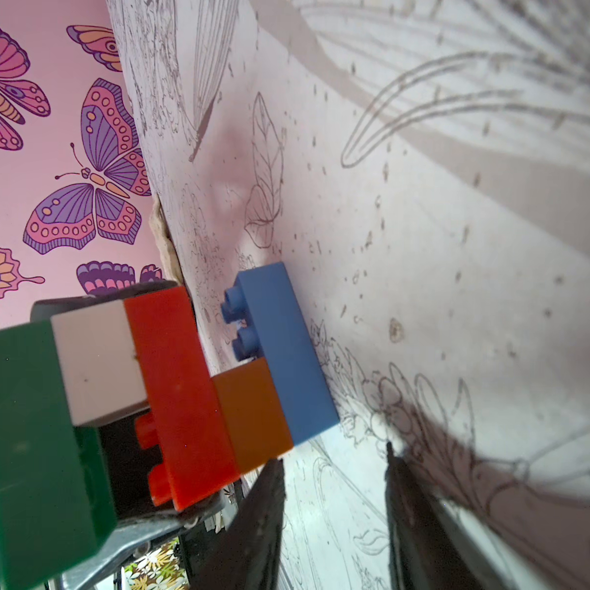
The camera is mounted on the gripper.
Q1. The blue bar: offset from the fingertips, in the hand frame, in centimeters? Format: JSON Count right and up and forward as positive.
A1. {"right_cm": -1.9, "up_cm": 1.2, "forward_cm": 3.6}

